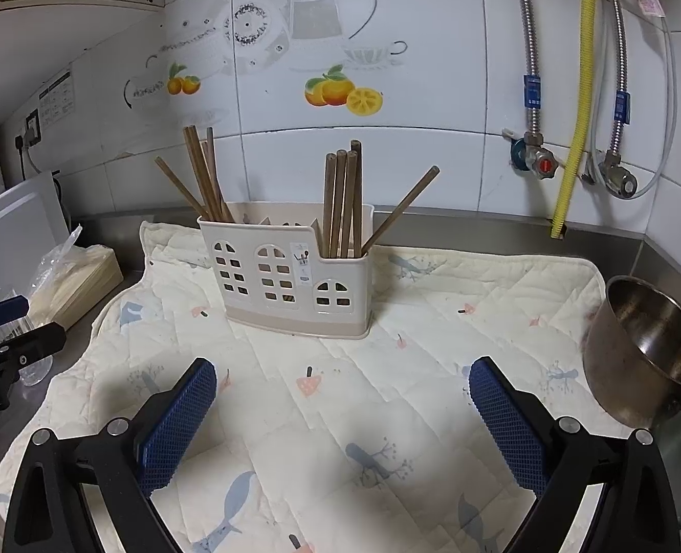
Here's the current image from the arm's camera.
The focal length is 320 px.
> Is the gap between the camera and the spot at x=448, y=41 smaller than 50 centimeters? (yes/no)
Yes
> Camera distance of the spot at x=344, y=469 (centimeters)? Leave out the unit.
22.6
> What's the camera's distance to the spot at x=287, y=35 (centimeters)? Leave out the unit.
31.3
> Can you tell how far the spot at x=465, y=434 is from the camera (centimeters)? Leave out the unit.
24.3
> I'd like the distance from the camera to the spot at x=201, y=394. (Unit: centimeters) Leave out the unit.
9.6
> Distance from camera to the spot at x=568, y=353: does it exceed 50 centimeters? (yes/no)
No
